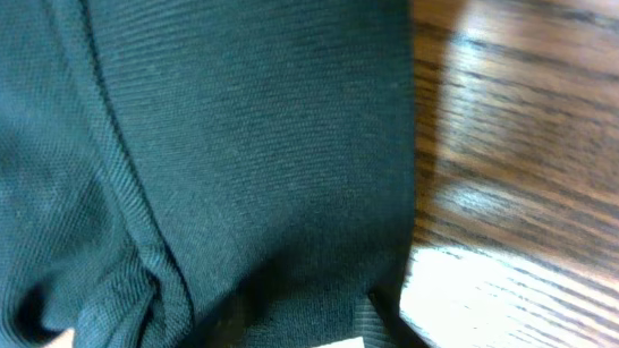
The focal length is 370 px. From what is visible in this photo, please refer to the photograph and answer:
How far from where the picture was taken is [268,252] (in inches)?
4.29

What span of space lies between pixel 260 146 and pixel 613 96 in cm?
7.9

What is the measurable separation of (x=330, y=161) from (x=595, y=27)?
0.203 feet

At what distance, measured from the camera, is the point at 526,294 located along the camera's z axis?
99mm

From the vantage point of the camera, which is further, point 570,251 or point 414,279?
point 414,279

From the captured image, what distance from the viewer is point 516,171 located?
0.290 ft

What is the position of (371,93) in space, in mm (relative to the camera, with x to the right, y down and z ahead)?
(15, -20, 90)

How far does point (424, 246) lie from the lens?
0.349 ft

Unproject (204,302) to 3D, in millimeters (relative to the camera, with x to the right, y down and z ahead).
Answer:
(-34, 42, 119)

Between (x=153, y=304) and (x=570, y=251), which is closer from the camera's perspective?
(x=570, y=251)

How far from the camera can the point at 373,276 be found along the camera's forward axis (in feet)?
0.36

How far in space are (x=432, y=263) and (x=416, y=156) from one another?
0.03 meters

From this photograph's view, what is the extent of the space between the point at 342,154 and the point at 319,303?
0.05 metres

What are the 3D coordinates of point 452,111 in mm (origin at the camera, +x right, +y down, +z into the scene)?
(35, -15, 89)

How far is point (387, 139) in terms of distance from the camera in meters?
0.10

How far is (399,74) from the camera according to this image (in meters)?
0.09

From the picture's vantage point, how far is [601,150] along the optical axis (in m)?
0.08

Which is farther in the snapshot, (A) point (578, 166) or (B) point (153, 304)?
(B) point (153, 304)

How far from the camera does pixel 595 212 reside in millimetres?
85

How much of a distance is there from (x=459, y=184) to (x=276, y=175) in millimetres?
48
